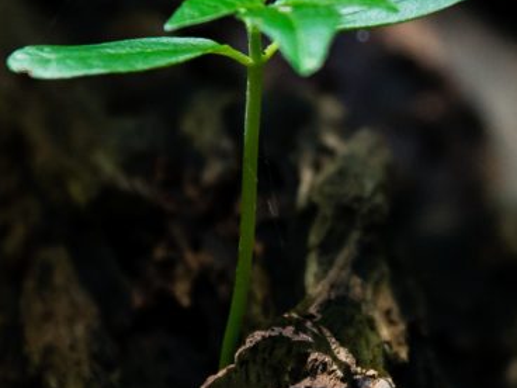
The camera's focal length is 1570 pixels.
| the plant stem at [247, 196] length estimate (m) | 0.051 |
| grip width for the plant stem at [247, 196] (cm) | 0.2 |
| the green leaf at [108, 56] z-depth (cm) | 21.3 |
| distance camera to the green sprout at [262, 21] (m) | 0.204 |
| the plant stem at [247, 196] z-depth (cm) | 23.7 |
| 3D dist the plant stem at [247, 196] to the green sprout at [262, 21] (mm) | 40 |
